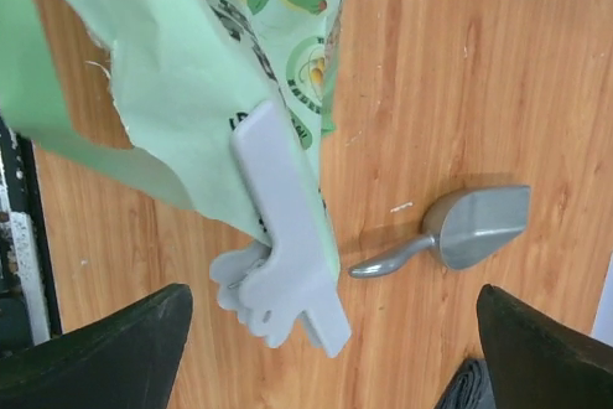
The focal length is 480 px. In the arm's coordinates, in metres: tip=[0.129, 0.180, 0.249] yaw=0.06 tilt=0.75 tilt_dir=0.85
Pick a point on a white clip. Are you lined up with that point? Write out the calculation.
White clip: pixel (281, 283)
Spot straight below the gripper: (280, 258)
Error right in the picture ≈ 0.001 m
Error up in the picture ≈ -0.012 m
Picture right, in the arm's axes = (cos(yaw), sin(yaw)) = (cos(0.06), sin(0.06)) = (0.998, 0.060)
Picture up, in the arm's axes = (-sin(yaw), cos(yaw)) = (-0.060, 0.998)
Move = error right * picture right + error up * picture up = 0.001 * (0.998, 0.060) + (-0.012) * (-0.060, 0.998) = (0.002, -0.012) m
New position = tip + move = (0.129, 0.180) + (0.002, -0.012) = (0.131, 0.168) m
Distance to move = sqrt(0.002^2 + (-0.012)^2) = 0.012 m
Lined up (within 0.02 m)? 0.012 < 0.02, so yes
